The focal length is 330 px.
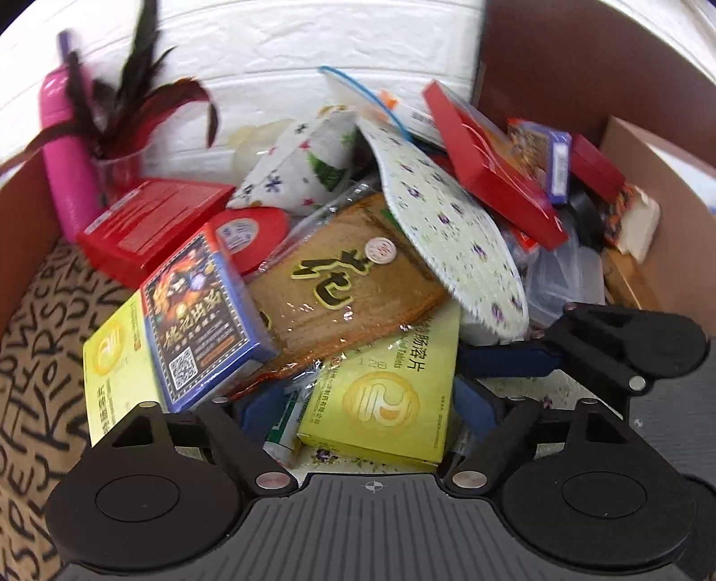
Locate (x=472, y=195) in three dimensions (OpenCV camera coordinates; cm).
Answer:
(6.1, -6.6, 19.0)

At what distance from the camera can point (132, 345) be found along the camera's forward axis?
147 mm

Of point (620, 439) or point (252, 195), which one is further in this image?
point (252, 195)

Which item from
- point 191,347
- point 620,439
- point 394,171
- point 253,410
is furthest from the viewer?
point 394,171

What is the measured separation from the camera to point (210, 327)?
0.459 ft

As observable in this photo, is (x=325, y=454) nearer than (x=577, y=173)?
Yes

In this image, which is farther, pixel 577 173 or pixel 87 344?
pixel 577 173

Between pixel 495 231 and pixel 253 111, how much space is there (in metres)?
0.249

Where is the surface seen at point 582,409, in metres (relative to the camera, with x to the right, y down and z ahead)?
(0.067, 0.034, 0.087)

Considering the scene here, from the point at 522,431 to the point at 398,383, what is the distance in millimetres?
77

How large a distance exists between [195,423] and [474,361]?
0.131m

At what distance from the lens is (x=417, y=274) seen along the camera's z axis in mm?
174

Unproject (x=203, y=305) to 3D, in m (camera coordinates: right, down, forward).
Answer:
(-0.080, 0.001, 0.146)

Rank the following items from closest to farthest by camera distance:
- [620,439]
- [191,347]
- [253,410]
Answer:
[620,439], [253,410], [191,347]

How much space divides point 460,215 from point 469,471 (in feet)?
0.447

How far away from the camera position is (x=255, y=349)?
13.2cm

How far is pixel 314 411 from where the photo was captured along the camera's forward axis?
0.476 ft

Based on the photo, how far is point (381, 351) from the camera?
0.158m

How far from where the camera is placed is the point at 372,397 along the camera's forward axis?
147 millimetres

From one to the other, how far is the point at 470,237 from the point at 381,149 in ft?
0.230

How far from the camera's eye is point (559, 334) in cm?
14.2

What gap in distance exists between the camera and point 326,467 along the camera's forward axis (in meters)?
0.148

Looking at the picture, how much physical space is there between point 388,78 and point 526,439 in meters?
0.300
